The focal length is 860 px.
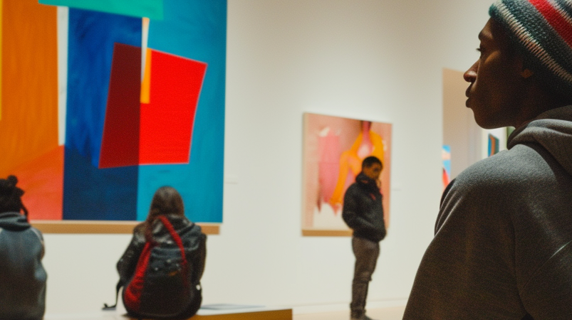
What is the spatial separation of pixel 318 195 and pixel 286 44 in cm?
183

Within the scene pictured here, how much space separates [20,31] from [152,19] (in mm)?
1427

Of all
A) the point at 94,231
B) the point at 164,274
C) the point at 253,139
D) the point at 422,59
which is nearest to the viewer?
the point at 164,274

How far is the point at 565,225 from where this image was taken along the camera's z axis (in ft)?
4.29

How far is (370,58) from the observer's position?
1094 cm

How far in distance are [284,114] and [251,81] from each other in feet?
1.95

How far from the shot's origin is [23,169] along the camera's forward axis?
25.5 ft

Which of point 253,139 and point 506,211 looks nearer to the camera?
point 506,211

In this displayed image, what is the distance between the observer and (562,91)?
59.2 inches

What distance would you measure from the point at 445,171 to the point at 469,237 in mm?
11400

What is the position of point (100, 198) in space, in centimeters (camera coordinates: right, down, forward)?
(-174, 36, 827)

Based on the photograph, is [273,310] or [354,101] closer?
[273,310]

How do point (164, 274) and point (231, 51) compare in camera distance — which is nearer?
point (164, 274)

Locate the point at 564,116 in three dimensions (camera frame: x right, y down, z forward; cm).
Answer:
(47, -8, 143)

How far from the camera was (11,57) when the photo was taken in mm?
7797

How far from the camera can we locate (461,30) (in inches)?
482

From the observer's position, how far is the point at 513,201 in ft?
4.28

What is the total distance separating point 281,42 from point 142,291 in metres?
5.31

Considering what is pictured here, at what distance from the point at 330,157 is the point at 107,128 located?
121 inches

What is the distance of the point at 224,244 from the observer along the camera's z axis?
9236mm

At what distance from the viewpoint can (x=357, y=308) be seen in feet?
29.1

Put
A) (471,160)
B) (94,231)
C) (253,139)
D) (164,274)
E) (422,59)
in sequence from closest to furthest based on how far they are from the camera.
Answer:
(164,274), (94,231), (253,139), (422,59), (471,160)

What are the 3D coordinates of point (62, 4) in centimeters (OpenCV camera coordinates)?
(-205, -143, 819)
